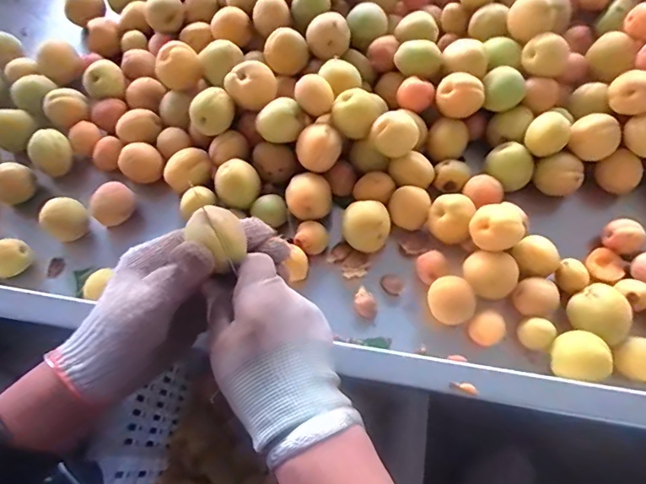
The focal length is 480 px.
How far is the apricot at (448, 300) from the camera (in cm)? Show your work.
Opposite edges: (450, 275), (450, 325)
Real size ≈ 4.6 cm
Size in the image = 325 - 275 = 50 px
Depth = focal length × real size / size in the image = 480 × 4.6 / 50 = 44.2 cm
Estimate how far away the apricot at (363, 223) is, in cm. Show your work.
Opposite edges: (367, 200), (367, 253)
Real size ≈ 5.2 cm
Size in the image = 253 - 200 = 53 px
Depth = focal length × real size / size in the image = 480 × 5.2 / 53 = 47.1 cm
